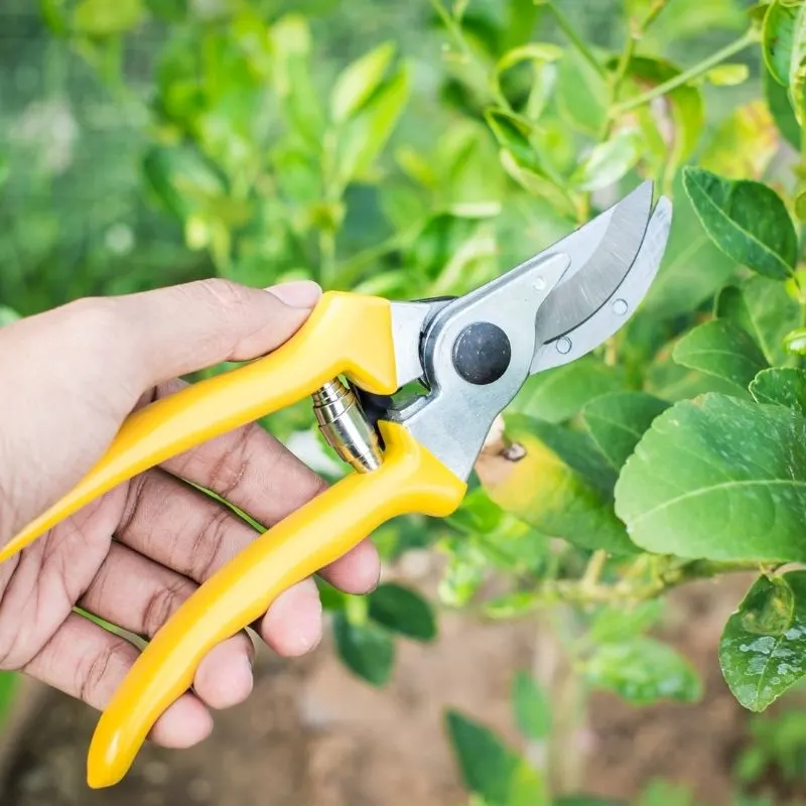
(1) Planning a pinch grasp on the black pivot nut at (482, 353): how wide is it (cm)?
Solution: roughly 1.5 cm
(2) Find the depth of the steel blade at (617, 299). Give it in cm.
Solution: I'd say 36.9 cm.
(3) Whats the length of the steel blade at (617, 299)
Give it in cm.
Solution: It comes to about 5.2 cm.
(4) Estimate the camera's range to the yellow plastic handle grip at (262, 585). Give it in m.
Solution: I'd say 0.370 m.
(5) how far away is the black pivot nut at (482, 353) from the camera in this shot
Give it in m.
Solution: 0.371 m or so.
